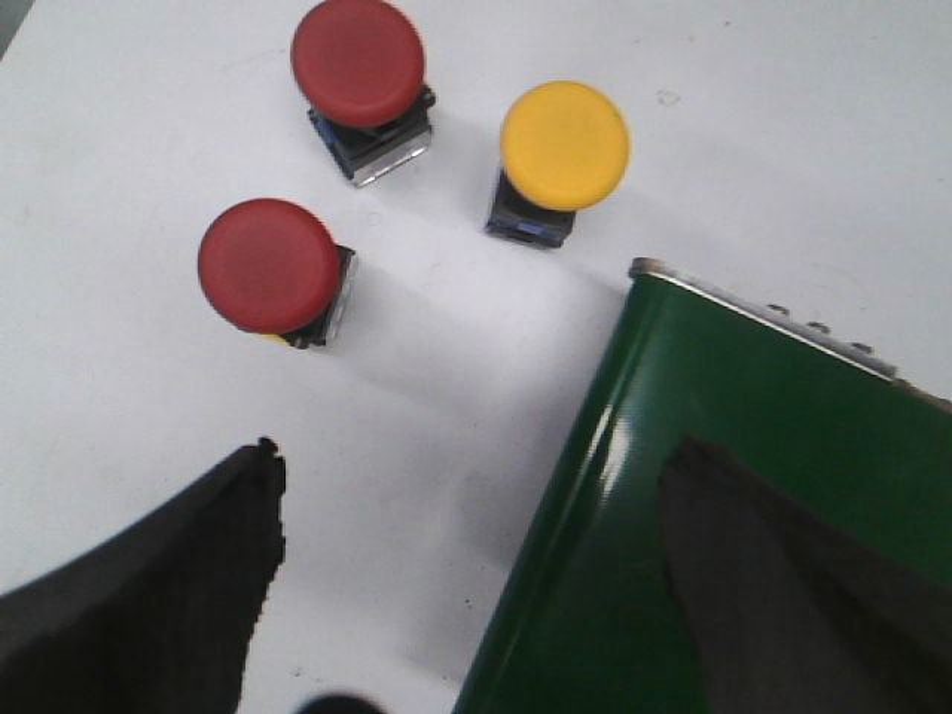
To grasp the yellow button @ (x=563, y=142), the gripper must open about 1.5 inches.
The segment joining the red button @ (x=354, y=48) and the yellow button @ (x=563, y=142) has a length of 2.6 inches.
